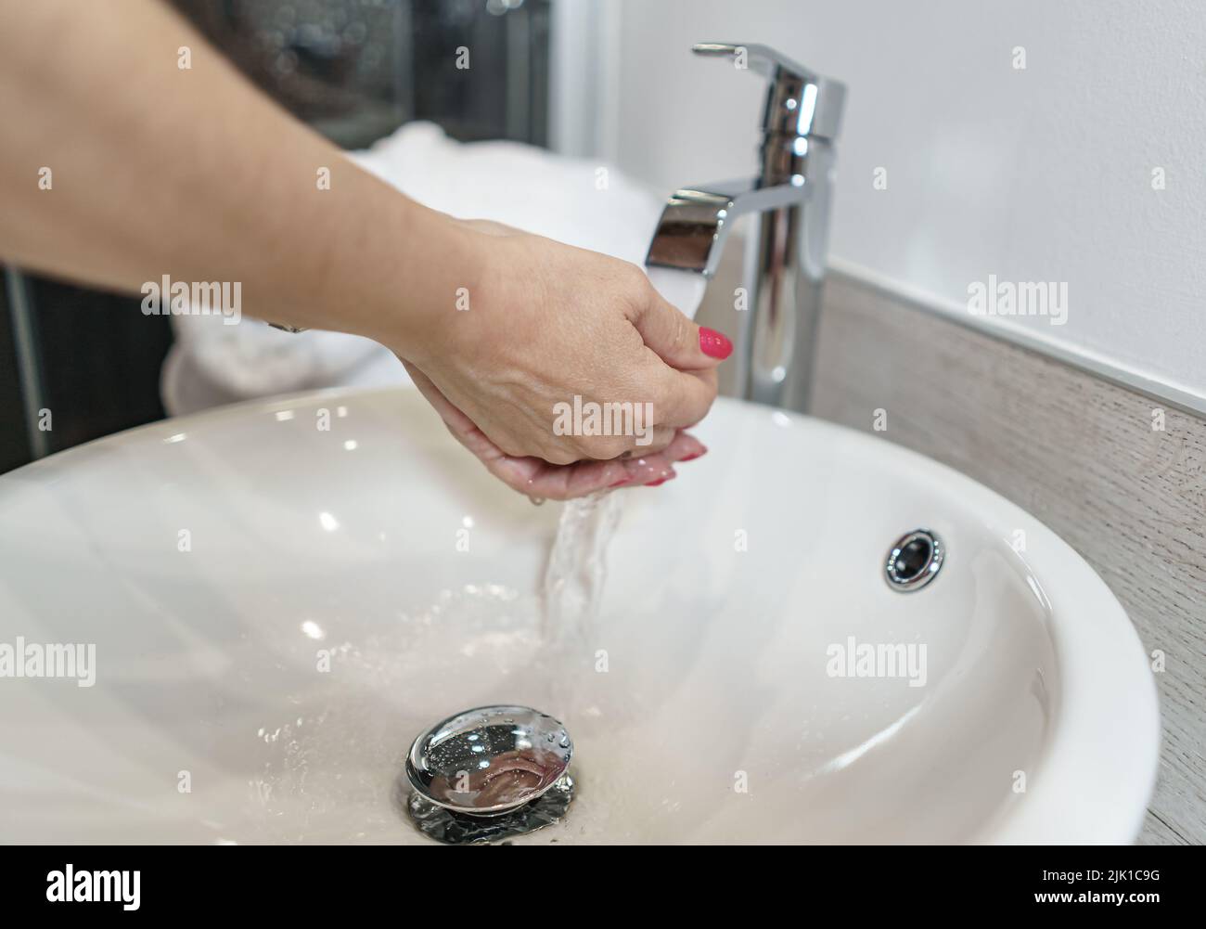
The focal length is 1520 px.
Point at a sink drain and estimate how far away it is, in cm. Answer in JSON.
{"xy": [489, 775], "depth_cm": 63.2}
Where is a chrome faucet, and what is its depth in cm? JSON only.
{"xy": [773, 227], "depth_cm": 75.0}
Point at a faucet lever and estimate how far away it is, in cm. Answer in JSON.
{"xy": [788, 91], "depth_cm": 70.7}
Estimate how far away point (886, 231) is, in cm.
82.1
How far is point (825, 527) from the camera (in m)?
0.72
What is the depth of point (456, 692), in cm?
70.1
